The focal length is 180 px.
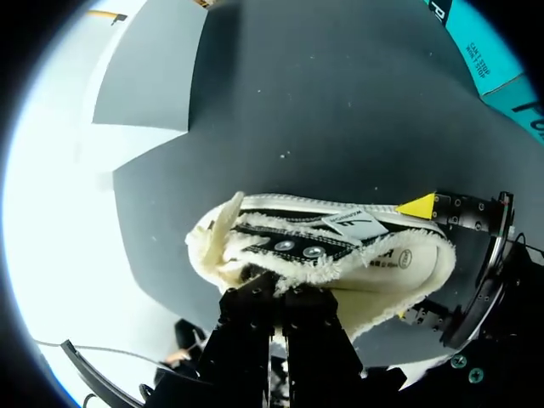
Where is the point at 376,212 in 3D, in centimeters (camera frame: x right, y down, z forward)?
(7.8, 0.2, 13.2)

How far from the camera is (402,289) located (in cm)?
12.1

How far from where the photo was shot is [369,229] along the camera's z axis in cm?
11.4

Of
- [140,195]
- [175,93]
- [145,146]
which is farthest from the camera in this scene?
[140,195]

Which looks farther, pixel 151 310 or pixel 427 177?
pixel 151 310

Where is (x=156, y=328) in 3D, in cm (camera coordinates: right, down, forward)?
(-117.7, 112.5, 112.2)

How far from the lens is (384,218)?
0.12 meters

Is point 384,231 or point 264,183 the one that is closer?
point 384,231

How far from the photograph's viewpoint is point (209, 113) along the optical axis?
0.19 m

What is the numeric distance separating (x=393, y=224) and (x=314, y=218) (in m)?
0.06

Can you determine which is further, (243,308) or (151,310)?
(151,310)

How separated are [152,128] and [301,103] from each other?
0.561ft

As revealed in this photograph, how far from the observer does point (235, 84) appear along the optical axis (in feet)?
0.56

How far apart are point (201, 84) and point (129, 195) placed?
0.976 feet

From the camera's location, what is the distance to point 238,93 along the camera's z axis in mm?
171

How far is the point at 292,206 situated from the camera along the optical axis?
0.15 metres

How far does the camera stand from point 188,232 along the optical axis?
0.24m

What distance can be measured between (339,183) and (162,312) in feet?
6.28

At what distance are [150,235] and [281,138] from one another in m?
0.31

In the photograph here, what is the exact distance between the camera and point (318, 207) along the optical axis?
0.15 metres

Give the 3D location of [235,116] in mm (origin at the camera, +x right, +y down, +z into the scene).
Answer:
(-51, -107, 178)

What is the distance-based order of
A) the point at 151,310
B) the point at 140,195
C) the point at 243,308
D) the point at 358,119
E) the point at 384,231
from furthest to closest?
the point at 151,310 → the point at 140,195 → the point at 358,119 → the point at 384,231 → the point at 243,308

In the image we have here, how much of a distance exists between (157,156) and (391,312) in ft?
1.19
